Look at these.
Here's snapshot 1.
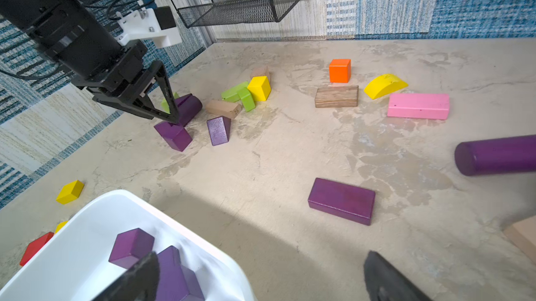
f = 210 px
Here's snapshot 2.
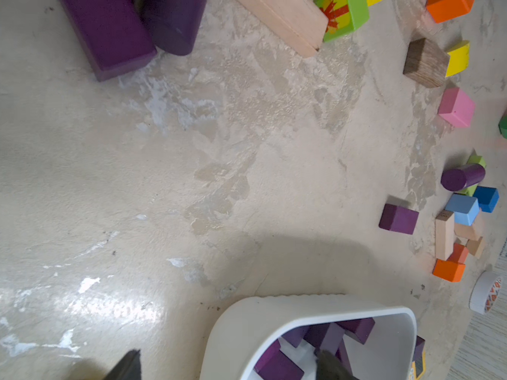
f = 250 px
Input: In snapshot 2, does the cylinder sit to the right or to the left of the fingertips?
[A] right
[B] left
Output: B
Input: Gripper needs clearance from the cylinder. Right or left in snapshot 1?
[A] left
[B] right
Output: A
